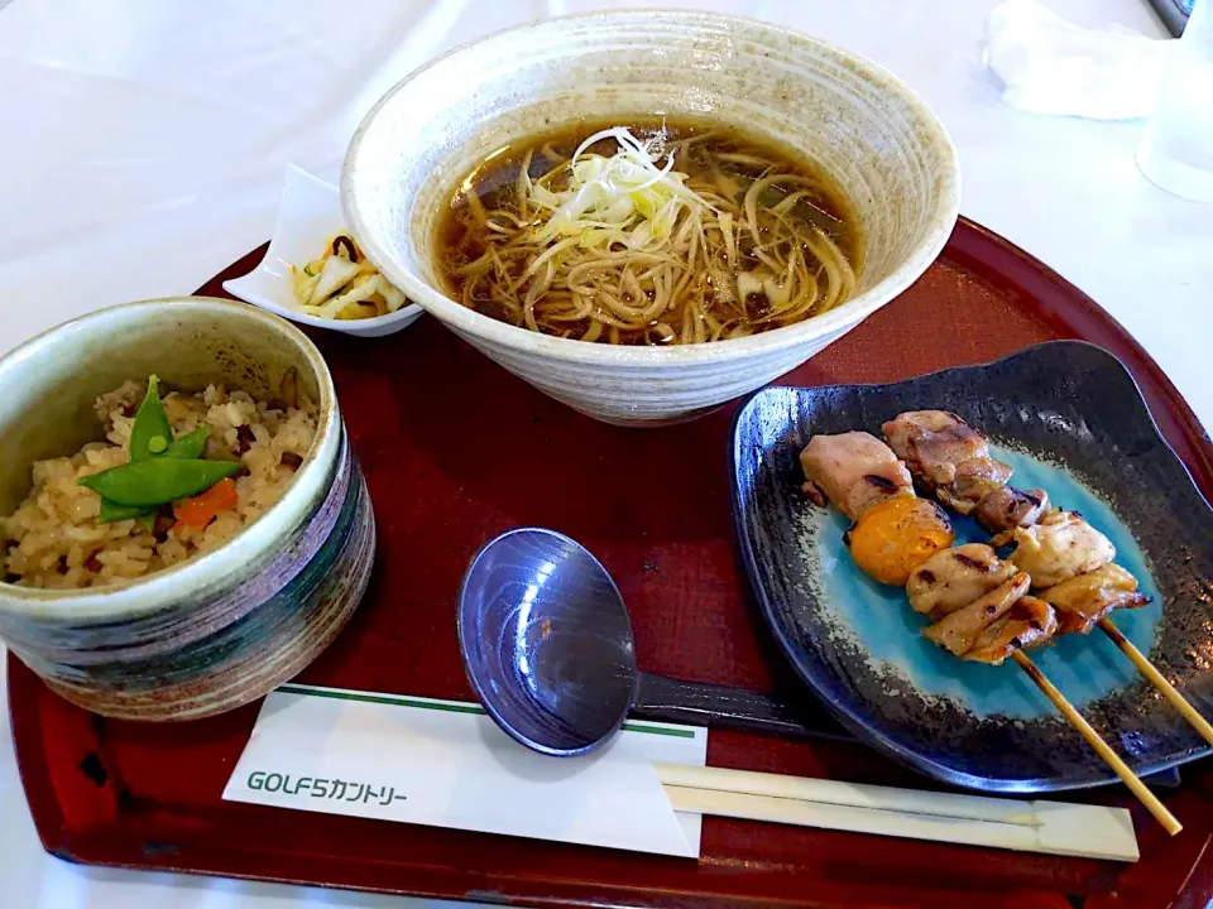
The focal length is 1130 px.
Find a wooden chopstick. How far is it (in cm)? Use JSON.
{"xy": [901, 813], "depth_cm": 29.3}
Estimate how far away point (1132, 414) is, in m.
0.36
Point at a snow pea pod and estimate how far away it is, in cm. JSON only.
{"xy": [158, 480], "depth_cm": 30.5}
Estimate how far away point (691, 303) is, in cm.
39.5
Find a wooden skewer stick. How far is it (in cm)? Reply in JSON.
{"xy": [1099, 745], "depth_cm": 29.1}
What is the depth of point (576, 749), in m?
0.30
